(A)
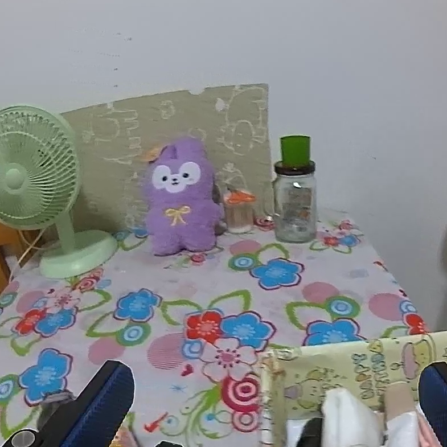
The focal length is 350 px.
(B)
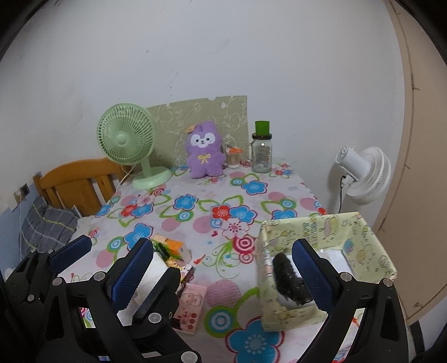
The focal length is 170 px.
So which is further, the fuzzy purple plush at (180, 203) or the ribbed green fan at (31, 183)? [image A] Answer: The fuzzy purple plush.
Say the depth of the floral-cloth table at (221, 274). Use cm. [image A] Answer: 55.9 cm.
